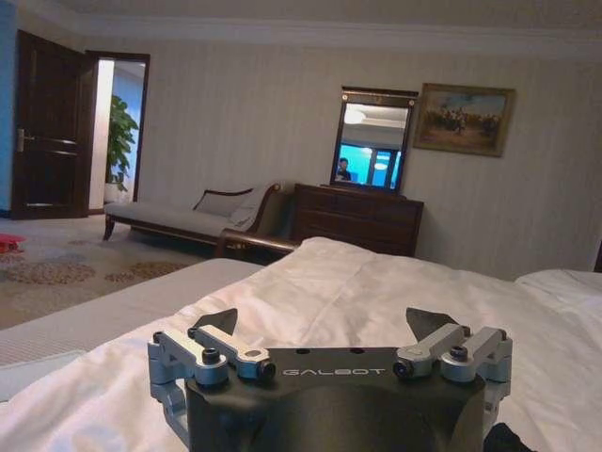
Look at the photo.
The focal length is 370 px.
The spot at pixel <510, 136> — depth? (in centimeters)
325.8 centimeters
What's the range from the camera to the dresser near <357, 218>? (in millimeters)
3210 millimeters
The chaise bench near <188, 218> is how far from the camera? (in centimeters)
345.9 centimeters
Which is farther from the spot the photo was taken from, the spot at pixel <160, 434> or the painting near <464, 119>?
The painting near <464, 119>
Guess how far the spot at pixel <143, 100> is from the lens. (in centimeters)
416.9 centimeters
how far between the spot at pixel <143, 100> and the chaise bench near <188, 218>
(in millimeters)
1699 millimeters
